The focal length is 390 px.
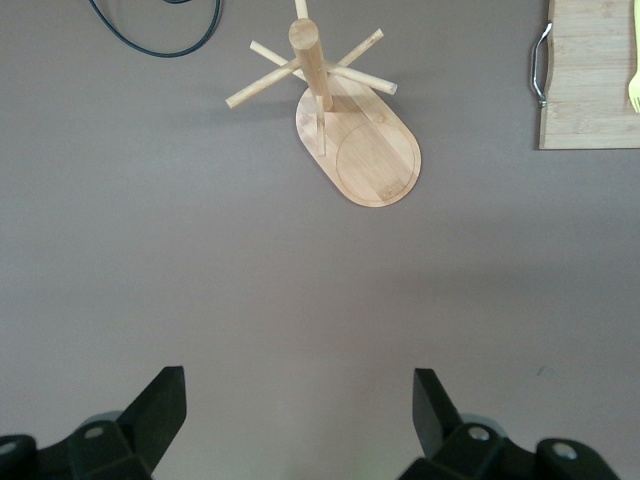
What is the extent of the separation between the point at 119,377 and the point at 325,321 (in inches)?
15.13

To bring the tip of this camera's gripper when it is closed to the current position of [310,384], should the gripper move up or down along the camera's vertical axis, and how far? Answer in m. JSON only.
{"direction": "down", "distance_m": 0.179}

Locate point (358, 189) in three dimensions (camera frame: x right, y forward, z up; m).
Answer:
(0.055, 0.601, 0.085)

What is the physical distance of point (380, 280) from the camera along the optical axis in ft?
2.069

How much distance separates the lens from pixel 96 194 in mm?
637

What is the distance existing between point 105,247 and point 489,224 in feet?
2.069

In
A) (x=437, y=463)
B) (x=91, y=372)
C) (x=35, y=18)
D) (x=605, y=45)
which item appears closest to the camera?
(x=437, y=463)

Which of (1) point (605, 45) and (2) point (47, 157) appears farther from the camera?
(2) point (47, 157)

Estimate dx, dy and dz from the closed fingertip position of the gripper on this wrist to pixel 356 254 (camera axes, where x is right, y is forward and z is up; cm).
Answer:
(6.4, 46.2, 4.6)

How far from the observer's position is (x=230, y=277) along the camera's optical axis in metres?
0.645

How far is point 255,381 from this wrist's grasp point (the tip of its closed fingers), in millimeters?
547

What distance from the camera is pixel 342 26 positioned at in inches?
22.69

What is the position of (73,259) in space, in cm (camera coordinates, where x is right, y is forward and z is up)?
(-42.6, 65.6, -2.6)

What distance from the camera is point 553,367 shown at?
0.635m

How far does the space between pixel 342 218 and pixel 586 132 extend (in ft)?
1.249

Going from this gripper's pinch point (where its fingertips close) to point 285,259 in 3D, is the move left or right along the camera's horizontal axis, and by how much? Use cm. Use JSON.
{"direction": "left", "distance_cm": 5.1}

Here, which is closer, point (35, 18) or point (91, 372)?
point (35, 18)

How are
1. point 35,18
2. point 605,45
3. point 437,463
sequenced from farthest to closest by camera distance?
point 35,18
point 605,45
point 437,463

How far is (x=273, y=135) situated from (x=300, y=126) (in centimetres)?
4.6

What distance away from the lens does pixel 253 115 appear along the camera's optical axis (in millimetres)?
603

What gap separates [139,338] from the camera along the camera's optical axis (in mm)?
671

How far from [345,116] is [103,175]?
40.5 centimetres

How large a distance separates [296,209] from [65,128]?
1.306 ft

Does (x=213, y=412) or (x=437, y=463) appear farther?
(x=213, y=412)

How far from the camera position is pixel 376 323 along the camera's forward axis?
64.2 cm

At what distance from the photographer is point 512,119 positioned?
581 millimetres

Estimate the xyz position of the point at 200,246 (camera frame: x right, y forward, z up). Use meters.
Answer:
(-0.202, 0.640, -0.004)
